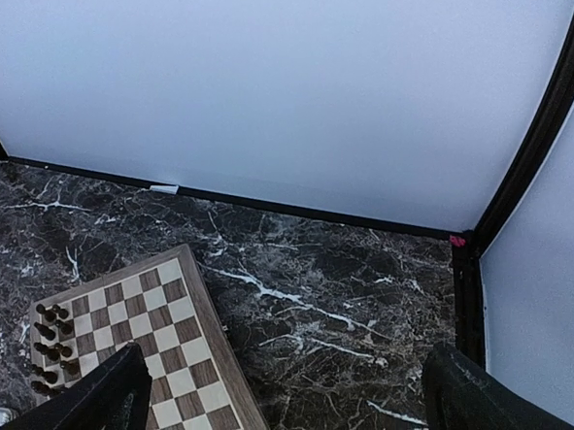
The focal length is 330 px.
Forward distance along the gripper's pointing direction, fingertips to the pawn near (57,309)?
20.5 centimetres
how much left or right till im lined up with the board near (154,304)
left by 17.5 centimetres
How far do I shift left or right to line up with the pawn near (57,309)?
left by 31.8 centimetres
the depth at the board?
40.6 centimetres
